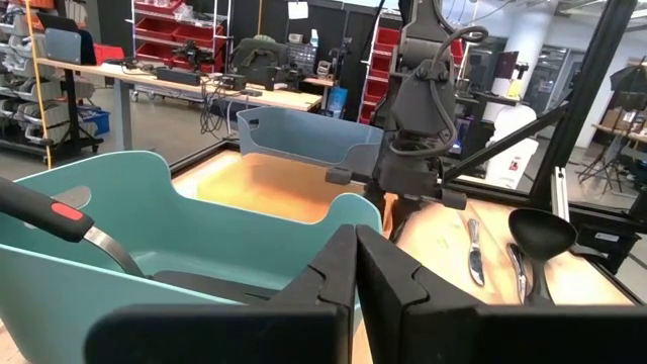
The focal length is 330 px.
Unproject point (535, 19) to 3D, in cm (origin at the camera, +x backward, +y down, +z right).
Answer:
(-360.8, -184.3, 232.9)

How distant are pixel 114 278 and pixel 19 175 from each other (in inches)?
111.64

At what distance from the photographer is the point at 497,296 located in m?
0.411

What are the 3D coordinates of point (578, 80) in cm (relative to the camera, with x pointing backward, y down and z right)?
(-64.4, -20.8, 50.3)

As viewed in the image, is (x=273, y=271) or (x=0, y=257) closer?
(x=0, y=257)

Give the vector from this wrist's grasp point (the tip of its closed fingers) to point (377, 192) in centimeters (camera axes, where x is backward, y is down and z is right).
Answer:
(-32.1, -0.9, 5.7)

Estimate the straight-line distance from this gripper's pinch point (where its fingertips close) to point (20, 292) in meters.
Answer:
0.218

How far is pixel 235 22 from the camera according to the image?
11.605 feet

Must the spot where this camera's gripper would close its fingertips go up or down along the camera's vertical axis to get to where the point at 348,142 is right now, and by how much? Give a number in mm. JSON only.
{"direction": "up", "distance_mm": 111}

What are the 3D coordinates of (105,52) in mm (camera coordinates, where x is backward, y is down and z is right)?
(-2303, -946, -1569)

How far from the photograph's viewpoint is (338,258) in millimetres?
78

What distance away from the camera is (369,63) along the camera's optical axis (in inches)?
139.53

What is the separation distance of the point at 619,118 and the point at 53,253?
4.763m

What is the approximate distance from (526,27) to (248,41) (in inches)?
121.03

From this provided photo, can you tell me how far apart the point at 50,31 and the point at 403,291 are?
2.853m

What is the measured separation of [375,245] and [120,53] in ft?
9.665

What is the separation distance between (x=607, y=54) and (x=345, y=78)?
3.177 m

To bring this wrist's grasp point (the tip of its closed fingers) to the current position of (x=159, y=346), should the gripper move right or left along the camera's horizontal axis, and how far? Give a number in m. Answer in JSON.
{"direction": "left", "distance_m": 0.029}

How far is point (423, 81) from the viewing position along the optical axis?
0.345 meters

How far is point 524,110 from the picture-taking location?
333.8 centimetres

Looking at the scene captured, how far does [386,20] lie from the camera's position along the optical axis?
137.75 inches

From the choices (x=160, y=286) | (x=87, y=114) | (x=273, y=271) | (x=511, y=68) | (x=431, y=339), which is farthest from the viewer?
(x=511, y=68)

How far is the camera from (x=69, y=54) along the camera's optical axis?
83.64 inches

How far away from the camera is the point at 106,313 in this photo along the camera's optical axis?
0.630 feet

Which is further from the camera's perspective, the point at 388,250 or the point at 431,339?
the point at 388,250

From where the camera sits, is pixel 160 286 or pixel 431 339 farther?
pixel 160 286

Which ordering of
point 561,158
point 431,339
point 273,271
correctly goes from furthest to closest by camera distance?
point 561,158
point 273,271
point 431,339
